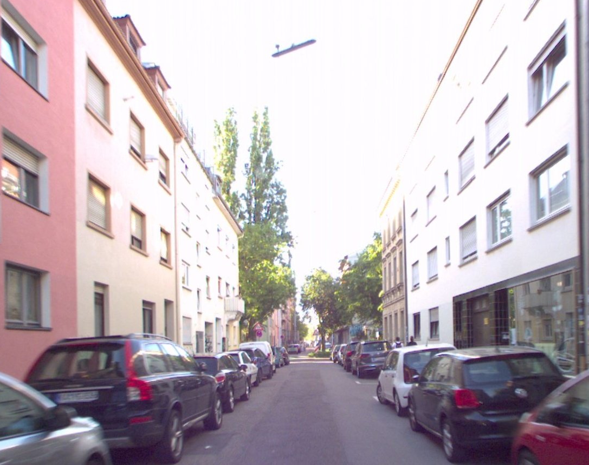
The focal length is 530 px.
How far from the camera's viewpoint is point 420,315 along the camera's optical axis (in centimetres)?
2838

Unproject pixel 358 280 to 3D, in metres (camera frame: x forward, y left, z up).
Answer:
(55.77, -6.88, -5.13)

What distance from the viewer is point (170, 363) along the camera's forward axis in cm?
724

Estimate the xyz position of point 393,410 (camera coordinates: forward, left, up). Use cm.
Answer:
(1148, -228, -401)

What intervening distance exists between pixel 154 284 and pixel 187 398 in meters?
14.0

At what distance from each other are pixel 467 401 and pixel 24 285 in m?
10.1

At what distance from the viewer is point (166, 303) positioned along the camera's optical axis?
2370 centimetres

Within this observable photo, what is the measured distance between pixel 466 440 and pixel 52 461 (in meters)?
4.80

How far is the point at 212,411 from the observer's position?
9.25 metres

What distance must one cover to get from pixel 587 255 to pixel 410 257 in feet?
62.7

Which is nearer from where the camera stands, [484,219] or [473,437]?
[473,437]

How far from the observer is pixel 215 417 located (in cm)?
927

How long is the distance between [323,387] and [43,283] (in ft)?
30.6

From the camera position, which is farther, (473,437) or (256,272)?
(256,272)

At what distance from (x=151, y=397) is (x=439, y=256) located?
18.9 metres

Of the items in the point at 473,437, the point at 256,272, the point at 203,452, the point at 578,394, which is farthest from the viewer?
the point at 256,272

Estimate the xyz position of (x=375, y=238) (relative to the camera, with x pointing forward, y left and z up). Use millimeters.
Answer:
(48048, -7377, -751)

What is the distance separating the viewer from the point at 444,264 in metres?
22.6

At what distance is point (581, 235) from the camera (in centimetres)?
1100

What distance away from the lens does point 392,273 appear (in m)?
36.8

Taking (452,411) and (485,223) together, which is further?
(485,223)

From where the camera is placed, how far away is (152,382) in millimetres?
6355

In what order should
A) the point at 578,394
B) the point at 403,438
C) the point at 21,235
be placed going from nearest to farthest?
the point at 578,394 → the point at 403,438 → the point at 21,235
